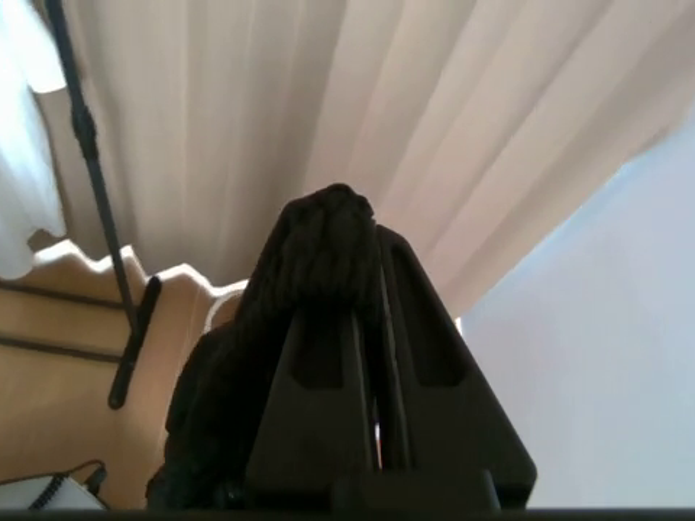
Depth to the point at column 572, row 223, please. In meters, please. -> Around 1.110 m.
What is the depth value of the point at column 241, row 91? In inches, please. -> Around 34.1 in.
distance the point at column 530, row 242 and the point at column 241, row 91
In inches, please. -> Around 30.0 in.
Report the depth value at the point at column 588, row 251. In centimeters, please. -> Around 103.9 cm.
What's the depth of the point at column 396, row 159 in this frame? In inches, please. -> Around 39.7 in.
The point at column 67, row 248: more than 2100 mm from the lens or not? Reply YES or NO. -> NO.
